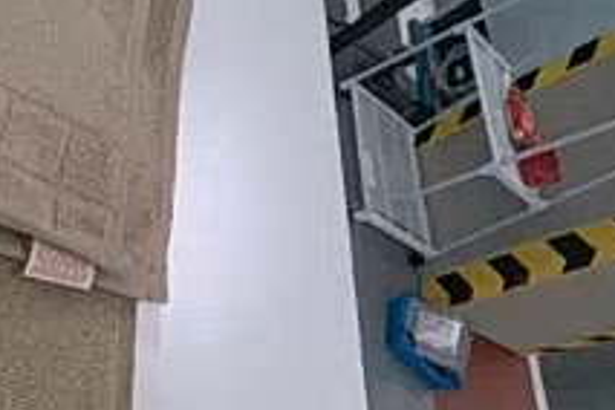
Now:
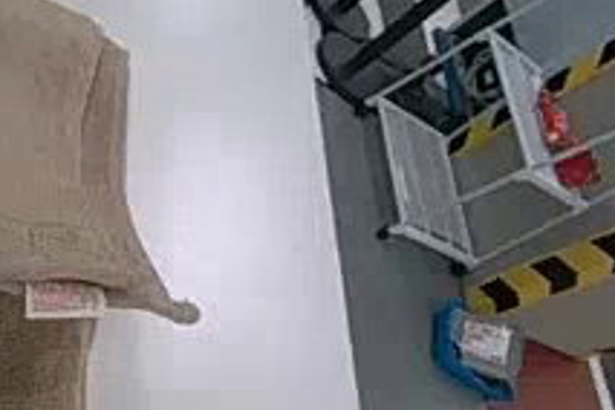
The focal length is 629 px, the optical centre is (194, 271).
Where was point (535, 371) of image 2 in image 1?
[480, 364]
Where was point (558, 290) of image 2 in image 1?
[510, 286]
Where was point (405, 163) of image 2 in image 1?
[373, 150]
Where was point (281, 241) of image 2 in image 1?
[292, 184]
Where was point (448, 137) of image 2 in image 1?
[416, 128]
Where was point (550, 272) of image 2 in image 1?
[503, 269]
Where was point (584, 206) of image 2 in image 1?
[542, 205]
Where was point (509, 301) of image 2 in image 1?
[463, 295]
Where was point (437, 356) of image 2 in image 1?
[392, 344]
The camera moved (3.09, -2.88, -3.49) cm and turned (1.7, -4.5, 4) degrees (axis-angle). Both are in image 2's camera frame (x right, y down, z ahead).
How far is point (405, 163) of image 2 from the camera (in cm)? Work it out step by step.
In image 1: (373, 150)
Lens distortion: small
Without the rotation = (373, 150) rotated by (-1.7, 4.5, -4) degrees = (418, 152)
Parallax in x = 418 − 405 = 13 px
Pixels from centre = 418 − 194 = 224 px
Depth = (focal length × move right − pixels from centre × move ahead) / parallax = (629 × 3.09 − 224 × (-3.49)) / 13 = (1943.61 − (-781.76)) / 13 = 2725.37 / 13 = 209.6 cm
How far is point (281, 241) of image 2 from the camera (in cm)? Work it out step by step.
In image 1: (292, 184)
Lens distortion: small
Without the rotation = (292, 184) rotated by (-1.7, 4.5, -4) degrees = (337, 193)
Parallax in x = 337 − 281 = 56 px
Pixels from centre = 337 − 194 = 143 px
Depth = (focal length × move right − pixels from centre × move ahead) / parallax = (629 × 3.09 − 143 × (-3.49)) / 56 = (1943.61 − (-499.07)) / 56 = 2442.68 / 56 = 43.6 cm
